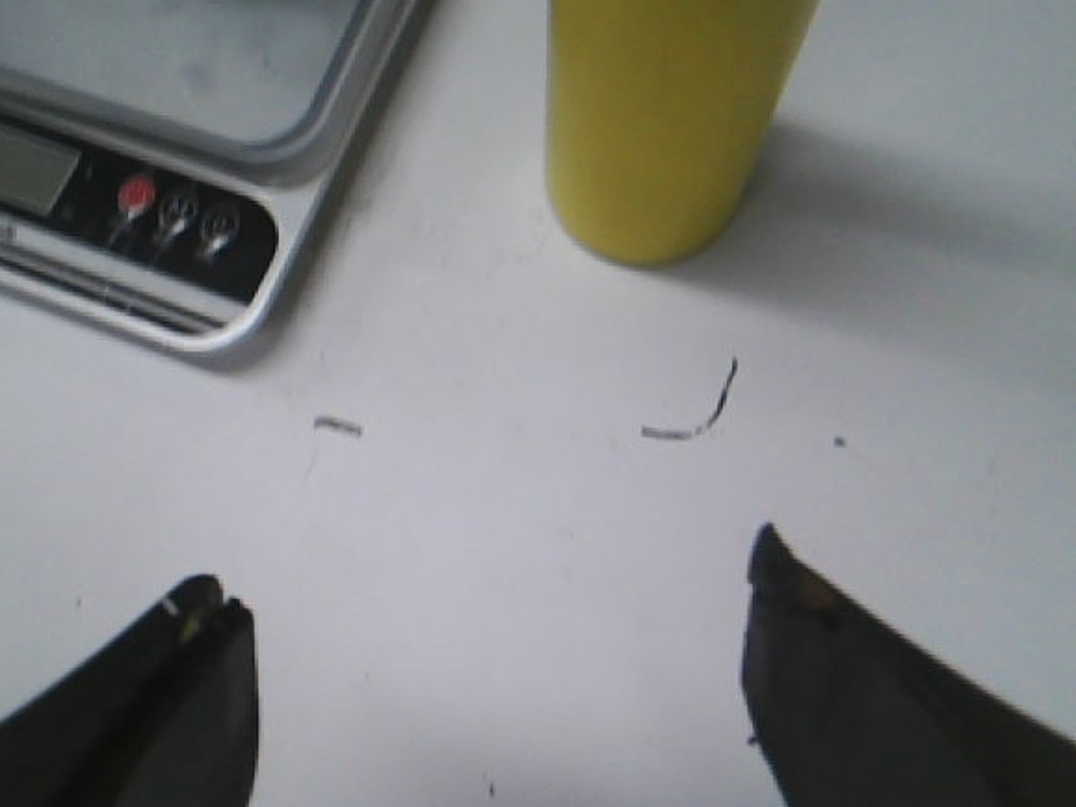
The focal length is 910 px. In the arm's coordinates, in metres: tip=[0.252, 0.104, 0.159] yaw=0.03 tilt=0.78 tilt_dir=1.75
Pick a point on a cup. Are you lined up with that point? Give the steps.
Cup: pixel (673, 51)
Going straight down, the gripper lands at: (565, 706)
Offset right in the image ~ 0.038 m
Offset up in the image ~ 0.127 m
Image right, in the arm's axes = (cos(yaw), sin(yaw)) = (cos(0.03), sin(0.03)) = (1.000, 0.030)
Image up, in the arm's axes = (-sin(yaw), cos(yaw)) = (-0.030, 1.000)
Move = offset right * image right + offset up * image up = 0.038 * (1.000, 0.030) + 0.127 * (-0.030, 1.000) = (0.034, 0.128) m
New position = tip + move = (0.252, 0.104) + (0.034, 0.128) = (0.286, 0.232) m
Distance to move = sqrt(0.034**2 + 0.128**2) = 0.132 m
Lined up (within 0.02 m)? 0.132 >= 0.02, so no
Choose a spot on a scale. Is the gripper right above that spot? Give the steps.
Scale: pixel (119, 134)
Going straight down, the gripper lands at: (565, 706)
Offset right in the image ~ -0.125 m
Offset up in the image ~ 0.169 m
Image right, in the arm's axes = (cos(yaw), sin(yaw)) = (cos(0.03), sin(0.03)) = (1.000, 0.030)
Image up, in the arm's axes = (-sin(yaw), cos(yaw)) = (-0.030, 1.000)
Move = offset right * image right + offset up * image up = -0.125 * (1.000, 0.030) + 0.169 * (-0.030, 1.000) = (-0.130, 0.165) m
New position = tip + move = (0.252, 0.104) + (-0.130, 0.165) = (0.122, 0.269) m
Distance to move = sqrt((-0.130)**2 + 0.165**2) = 0.210 m
Lined up (within 0.02 m)? 0.210 >= 0.02, so no
